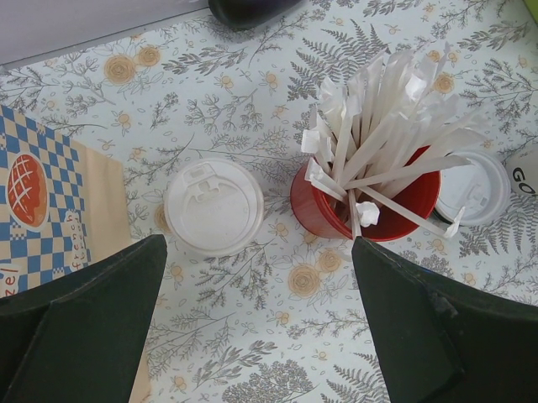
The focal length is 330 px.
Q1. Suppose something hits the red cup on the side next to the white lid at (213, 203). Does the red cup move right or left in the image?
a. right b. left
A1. a.

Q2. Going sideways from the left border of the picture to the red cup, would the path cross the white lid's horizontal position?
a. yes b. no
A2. a.

